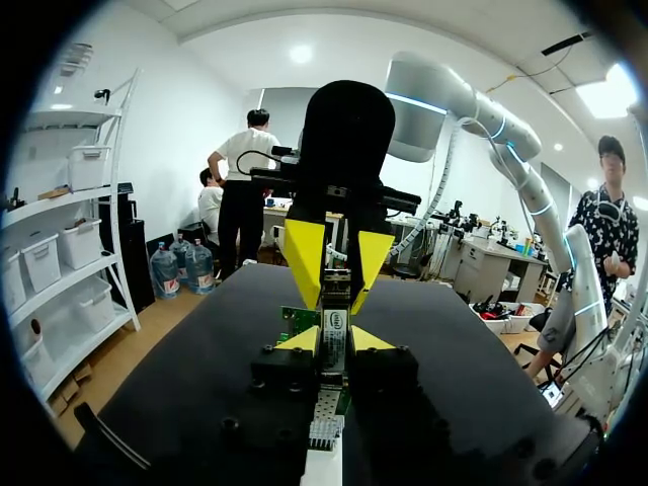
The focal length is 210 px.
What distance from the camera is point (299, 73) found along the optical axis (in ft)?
6.882

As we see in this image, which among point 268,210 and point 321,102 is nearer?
point 321,102

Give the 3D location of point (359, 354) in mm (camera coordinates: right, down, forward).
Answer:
(11, 43, 78)

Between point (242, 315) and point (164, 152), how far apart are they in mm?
2220

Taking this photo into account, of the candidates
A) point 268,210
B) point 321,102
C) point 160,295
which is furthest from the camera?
point 268,210

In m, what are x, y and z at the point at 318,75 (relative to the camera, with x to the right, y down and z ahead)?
(-0.205, -2.285, 2.142)

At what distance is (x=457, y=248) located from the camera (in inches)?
83.22

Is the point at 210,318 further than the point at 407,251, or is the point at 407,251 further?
the point at 407,251

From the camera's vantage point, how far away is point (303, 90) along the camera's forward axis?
2.550m

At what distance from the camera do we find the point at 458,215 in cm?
203.3

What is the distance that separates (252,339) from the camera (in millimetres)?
329

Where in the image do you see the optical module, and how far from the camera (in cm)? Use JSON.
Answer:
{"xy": [332, 325], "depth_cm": 9.9}

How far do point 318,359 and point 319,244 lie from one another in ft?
0.222

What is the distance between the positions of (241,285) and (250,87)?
11.260ft

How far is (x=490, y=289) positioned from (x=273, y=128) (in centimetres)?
342.8

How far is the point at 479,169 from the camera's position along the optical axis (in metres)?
2.577

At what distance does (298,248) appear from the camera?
125 mm

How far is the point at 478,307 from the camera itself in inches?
60.98
